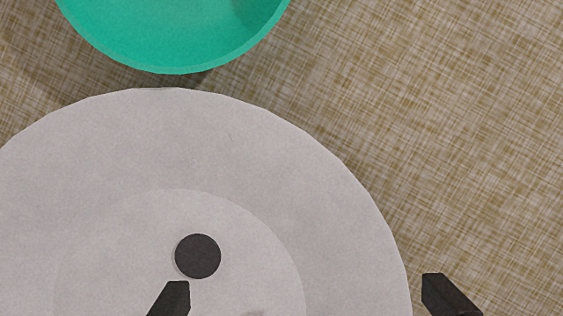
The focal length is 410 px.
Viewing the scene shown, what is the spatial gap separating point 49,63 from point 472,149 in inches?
8.27

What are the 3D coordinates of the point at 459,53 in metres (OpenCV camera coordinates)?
(0.084, -0.049, 0.192)

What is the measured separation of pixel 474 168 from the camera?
19.8 centimetres

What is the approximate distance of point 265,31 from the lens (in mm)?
165

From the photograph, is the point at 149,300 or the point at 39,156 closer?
the point at 39,156

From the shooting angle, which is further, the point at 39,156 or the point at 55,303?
the point at 55,303

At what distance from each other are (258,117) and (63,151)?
0.302 ft

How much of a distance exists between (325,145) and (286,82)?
0.117 feet

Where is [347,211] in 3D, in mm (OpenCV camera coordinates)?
(30, 24, 185)

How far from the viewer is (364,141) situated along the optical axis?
199 mm

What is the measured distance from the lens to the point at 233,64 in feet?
0.644

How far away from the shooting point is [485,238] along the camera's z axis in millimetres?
202

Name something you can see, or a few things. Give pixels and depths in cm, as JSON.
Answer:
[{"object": "coin", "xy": [197, 256], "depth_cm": 20.2}]

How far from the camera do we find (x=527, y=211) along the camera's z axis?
0.656ft

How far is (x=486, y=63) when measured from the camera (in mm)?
192

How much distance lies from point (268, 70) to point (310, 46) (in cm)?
2.3

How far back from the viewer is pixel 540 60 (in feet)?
0.628
